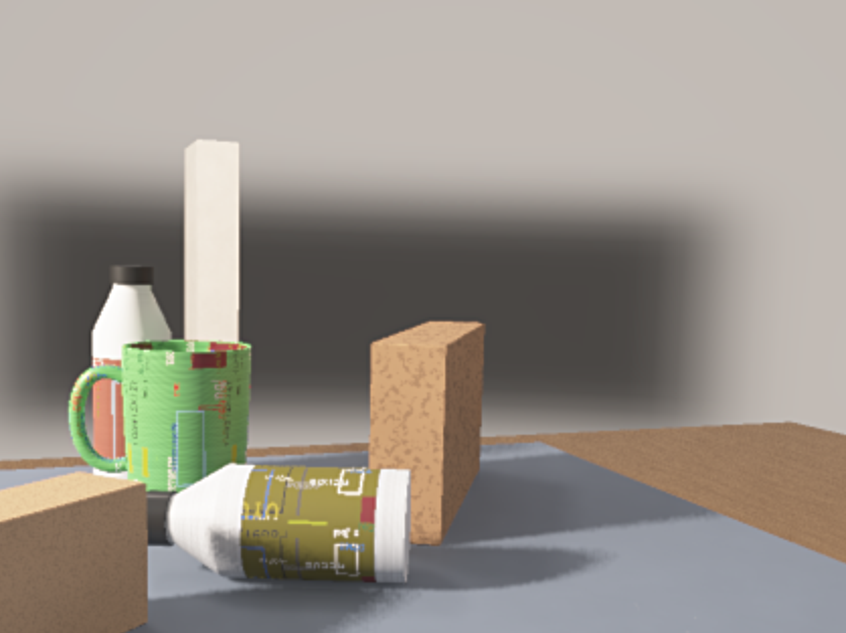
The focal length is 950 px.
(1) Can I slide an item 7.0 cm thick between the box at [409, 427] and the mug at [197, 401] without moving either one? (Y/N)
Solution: Y
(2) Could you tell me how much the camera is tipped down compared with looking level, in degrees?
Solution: 3
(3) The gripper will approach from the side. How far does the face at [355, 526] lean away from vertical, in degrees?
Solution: 14
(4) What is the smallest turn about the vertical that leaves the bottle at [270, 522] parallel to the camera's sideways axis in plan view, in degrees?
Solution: 3
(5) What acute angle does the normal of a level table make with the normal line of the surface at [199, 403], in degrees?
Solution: 88
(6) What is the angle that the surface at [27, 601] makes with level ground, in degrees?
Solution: 90
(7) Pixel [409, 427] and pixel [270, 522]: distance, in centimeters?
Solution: 11.9
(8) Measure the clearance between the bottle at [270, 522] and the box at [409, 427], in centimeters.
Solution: 3.4
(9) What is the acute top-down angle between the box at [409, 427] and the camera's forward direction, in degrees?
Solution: 10
